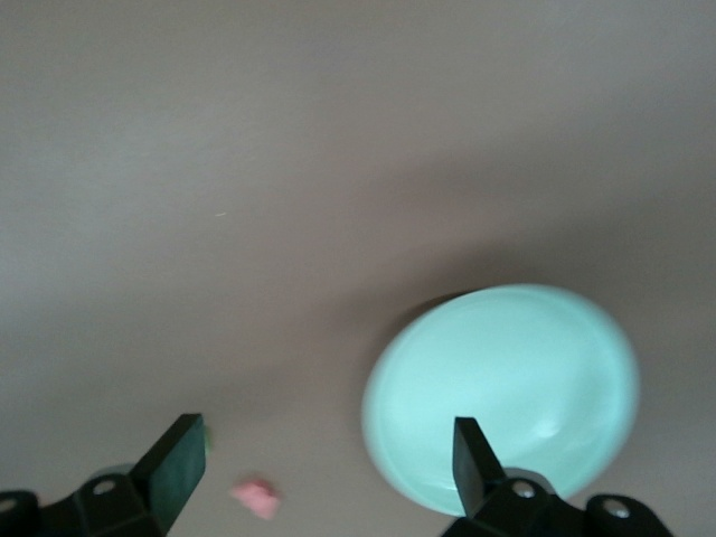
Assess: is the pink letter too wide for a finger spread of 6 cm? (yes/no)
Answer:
no
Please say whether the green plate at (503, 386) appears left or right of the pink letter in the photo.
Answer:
right
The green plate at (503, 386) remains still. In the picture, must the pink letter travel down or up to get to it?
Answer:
up
